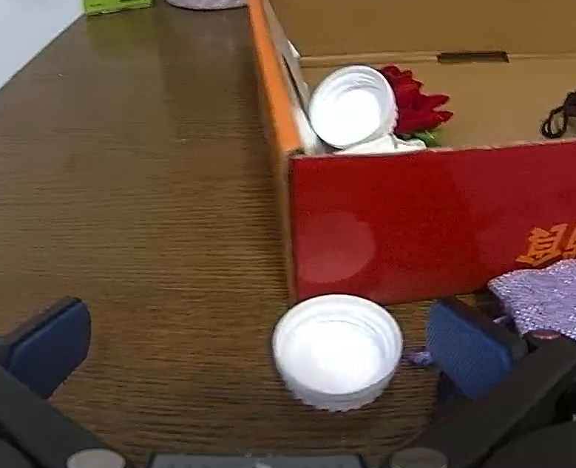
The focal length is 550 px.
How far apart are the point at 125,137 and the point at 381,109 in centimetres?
15.5

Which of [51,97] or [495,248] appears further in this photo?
[51,97]

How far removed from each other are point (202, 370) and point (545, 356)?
0.13m

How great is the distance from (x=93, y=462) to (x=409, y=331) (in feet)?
0.50

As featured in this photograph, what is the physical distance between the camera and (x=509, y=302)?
0.18m

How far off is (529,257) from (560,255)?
16mm

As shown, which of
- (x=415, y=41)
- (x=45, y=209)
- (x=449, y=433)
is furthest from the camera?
(x=415, y=41)

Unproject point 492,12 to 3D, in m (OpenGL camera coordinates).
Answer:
(0.148, 0.154, -0.353)

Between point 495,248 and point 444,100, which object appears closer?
point 495,248

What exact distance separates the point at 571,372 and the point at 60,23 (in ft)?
2.29

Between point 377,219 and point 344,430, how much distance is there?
68 millimetres

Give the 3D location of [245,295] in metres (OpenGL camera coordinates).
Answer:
(-0.016, -0.024, -0.216)

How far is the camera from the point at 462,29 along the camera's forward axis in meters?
0.36

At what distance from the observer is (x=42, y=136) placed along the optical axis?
31.8 cm

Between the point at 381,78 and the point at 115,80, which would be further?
the point at 115,80

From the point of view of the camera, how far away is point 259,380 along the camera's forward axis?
0.608 ft

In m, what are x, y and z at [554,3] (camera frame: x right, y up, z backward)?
(0.202, 0.165, -0.350)

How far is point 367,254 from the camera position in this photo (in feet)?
0.60

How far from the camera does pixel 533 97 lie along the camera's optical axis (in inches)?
13.06

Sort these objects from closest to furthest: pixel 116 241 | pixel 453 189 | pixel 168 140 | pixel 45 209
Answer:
pixel 453 189
pixel 116 241
pixel 45 209
pixel 168 140

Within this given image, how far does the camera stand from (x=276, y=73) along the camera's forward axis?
20.1 cm

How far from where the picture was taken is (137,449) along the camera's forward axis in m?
0.16

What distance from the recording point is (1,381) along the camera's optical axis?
0.255 feet
